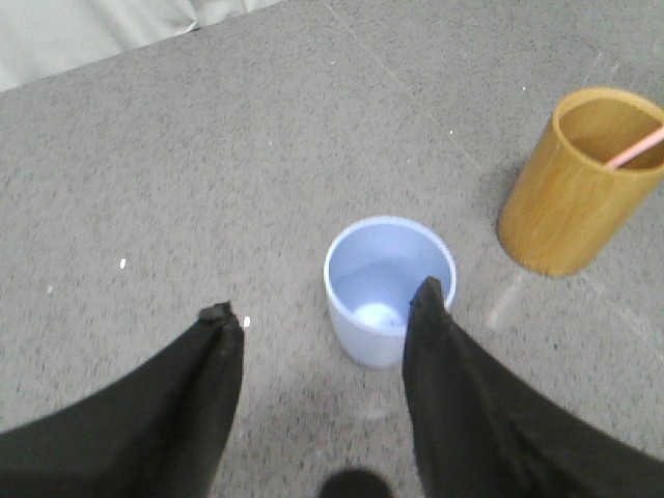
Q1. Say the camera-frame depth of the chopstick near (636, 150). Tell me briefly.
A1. Around 34.3 centimetres.

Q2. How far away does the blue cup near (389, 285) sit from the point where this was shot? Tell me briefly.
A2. Around 38.0 centimetres.

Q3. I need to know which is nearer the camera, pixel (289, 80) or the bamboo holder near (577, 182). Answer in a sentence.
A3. The bamboo holder near (577, 182) is nearer.

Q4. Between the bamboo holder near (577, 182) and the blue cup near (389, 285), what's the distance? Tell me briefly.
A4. Best guess: 14.5 centimetres.

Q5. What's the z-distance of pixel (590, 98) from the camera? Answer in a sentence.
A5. Its depth is about 35.4 centimetres.

